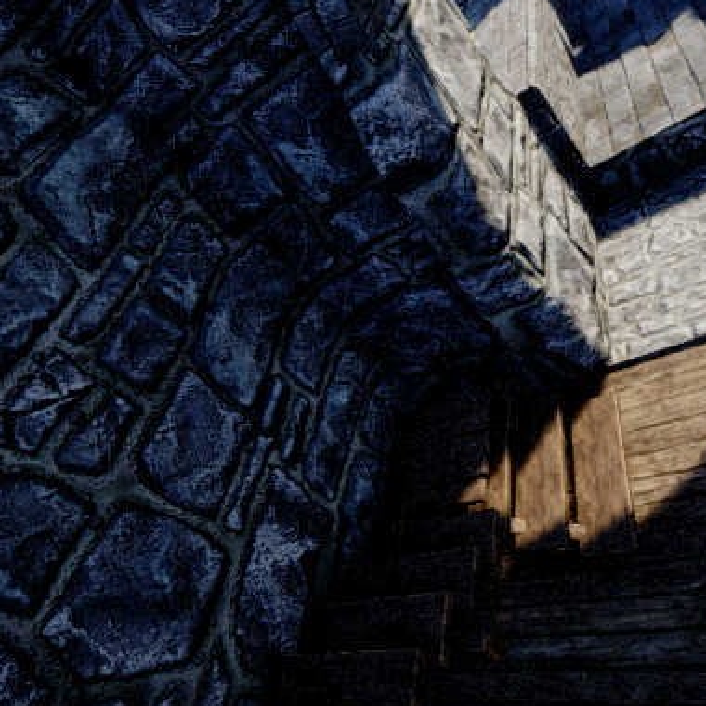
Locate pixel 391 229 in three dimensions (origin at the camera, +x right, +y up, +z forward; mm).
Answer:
(260, 866, 4099)

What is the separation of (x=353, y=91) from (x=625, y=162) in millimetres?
3377

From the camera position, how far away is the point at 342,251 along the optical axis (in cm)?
433

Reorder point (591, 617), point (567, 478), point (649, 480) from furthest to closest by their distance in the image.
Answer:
point (567, 478)
point (649, 480)
point (591, 617)

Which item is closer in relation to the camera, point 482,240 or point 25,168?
point 25,168

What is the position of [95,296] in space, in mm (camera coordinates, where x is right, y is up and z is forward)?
(-1421, 318, 3237)

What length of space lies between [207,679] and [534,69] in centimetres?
538

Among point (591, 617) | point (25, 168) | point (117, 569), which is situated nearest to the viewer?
point (117, 569)

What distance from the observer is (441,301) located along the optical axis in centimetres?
452

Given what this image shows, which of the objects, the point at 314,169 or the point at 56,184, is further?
the point at 314,169

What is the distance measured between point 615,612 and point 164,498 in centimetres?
265

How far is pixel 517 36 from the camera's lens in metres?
6.09

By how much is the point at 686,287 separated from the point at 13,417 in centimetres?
463

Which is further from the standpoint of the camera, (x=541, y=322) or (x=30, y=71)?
(x=541, y=322)

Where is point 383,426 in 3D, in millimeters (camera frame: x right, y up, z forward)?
(241, -581, 4834)

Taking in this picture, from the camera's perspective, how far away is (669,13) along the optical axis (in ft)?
21.0

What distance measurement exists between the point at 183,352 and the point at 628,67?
570 centimetres

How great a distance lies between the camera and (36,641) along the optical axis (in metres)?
2.52

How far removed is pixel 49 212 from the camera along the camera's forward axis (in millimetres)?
3182

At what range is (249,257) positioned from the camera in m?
4.20

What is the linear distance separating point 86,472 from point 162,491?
43 centimetres

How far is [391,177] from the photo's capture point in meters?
3.50

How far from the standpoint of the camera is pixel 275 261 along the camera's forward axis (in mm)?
4330
